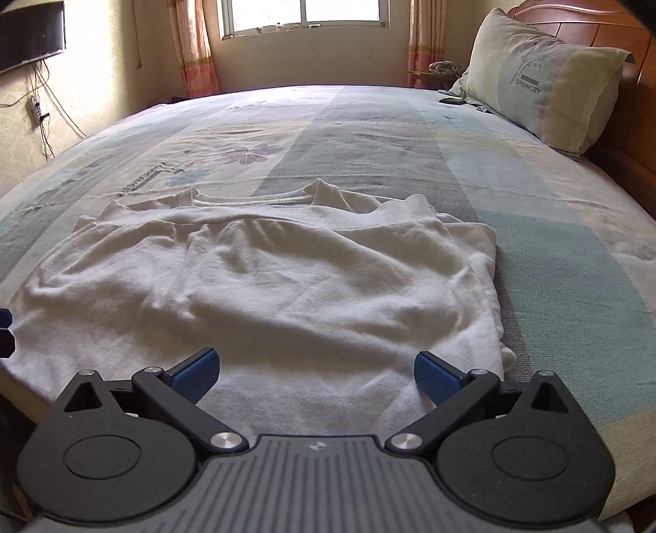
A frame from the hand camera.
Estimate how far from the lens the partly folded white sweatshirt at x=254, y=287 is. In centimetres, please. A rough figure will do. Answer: 20 cm from the camera.
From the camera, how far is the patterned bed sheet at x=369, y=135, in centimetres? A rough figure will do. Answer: Looks like 48 cm.
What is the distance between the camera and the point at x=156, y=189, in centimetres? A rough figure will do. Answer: The point at x=156, y=189 sits about 39 cm away.
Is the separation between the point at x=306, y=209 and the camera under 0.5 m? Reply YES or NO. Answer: YES
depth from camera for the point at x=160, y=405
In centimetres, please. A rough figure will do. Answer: The point at x=160, y=405 sits about 7 cm away.
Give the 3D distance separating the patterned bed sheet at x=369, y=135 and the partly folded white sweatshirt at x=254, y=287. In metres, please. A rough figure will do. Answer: Straight line: 0.40 m.
